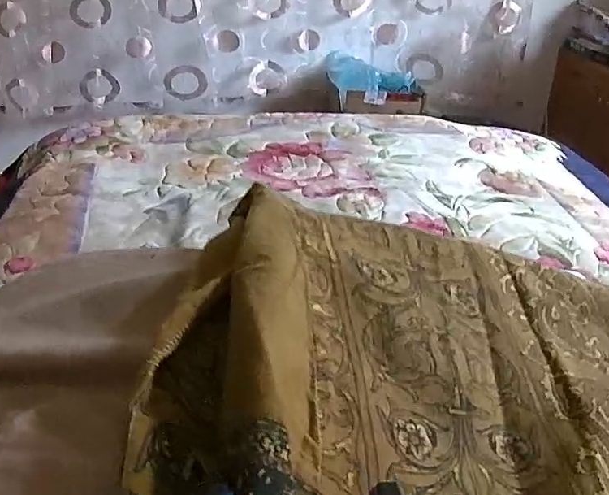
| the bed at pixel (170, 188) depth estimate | 877 millimeters |
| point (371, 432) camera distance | 147 millimeters |
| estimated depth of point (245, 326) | 149 millimeters |
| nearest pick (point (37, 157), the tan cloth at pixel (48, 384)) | the tan cloth at pixel (48, 384) |
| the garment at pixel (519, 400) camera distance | 167 millimeters |
